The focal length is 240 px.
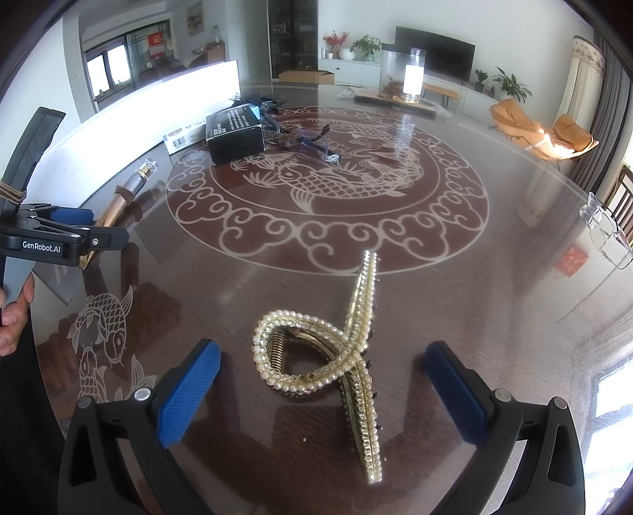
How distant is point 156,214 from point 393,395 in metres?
0.229

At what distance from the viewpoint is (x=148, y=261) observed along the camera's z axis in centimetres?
15.1

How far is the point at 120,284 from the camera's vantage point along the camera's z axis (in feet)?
0.452

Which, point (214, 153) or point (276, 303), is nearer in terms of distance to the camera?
point (276, 303)

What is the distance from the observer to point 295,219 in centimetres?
17.2

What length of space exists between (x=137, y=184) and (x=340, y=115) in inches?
11.53

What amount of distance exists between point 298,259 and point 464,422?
12.5cm

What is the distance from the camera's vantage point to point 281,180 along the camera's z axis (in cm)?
20.3

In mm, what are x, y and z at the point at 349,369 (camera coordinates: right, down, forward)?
(11, 37, 86)

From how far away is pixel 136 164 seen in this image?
0.258m

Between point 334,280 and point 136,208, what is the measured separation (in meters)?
0.216

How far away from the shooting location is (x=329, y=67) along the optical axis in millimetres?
2228

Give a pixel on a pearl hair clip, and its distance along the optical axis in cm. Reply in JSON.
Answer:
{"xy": [340, 364], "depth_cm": 8.6}

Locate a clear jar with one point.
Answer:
(402, 75)

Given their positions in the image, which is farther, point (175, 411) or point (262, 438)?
point (262, 438)

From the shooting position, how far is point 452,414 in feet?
0.246

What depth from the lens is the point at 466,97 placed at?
168.7 centimetres

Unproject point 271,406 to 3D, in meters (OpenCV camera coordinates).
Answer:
(-0.023, 0.062, 0.100)

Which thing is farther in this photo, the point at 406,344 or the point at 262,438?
the point at 406,344
